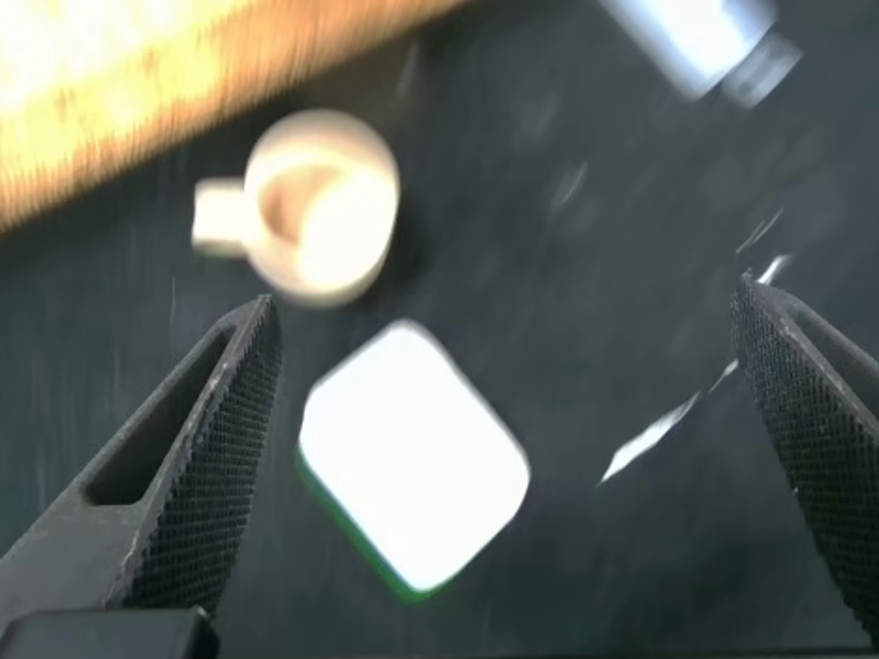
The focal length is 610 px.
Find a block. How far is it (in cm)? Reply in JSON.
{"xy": [414, 459], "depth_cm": 23.6}
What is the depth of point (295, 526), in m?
0.243
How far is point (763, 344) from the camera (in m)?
0.107
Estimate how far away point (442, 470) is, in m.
0.238
